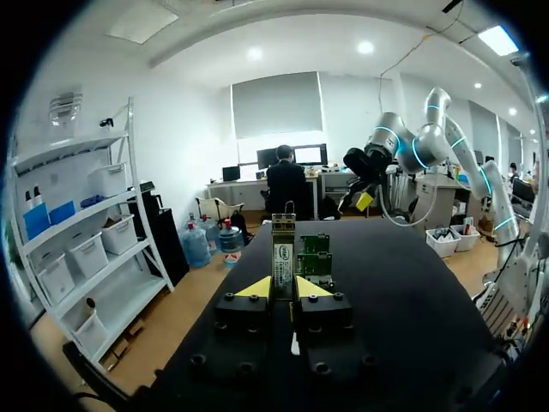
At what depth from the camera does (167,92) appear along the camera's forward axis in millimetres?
1697

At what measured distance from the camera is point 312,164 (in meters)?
2.99

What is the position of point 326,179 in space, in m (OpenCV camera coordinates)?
(0.727, -0.504, 2.940)

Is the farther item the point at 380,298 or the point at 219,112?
the point at 219,112

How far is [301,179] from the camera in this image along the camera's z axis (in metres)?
1.98

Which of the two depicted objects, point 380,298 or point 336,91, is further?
point 336,91

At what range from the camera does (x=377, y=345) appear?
22.9 centimetres

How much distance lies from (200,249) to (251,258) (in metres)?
1.46

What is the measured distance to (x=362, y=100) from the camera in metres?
2.51

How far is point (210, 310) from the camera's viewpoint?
35.7 centimetres

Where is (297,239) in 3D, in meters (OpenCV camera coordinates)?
(0.054, 0.114, 0.681)

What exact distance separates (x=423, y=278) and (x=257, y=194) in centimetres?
326.5

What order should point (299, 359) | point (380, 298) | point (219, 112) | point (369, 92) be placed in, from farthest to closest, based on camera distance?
point (219, 112) → point (369, 92) → point (380, 298) → point (299, 359)

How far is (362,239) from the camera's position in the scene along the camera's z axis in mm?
630

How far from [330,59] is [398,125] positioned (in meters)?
2.61

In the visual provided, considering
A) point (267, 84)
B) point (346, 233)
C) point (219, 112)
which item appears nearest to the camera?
point (346, 233)

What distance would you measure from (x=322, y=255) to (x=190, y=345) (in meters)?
0.33

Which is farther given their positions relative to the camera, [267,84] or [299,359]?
[267,84]

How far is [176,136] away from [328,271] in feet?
8.53

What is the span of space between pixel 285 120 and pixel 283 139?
0.35 metres

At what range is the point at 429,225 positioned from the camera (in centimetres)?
157.2

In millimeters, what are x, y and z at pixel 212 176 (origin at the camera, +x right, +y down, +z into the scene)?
(-1246, -591, 2982)

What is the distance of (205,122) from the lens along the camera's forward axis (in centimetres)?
268.2
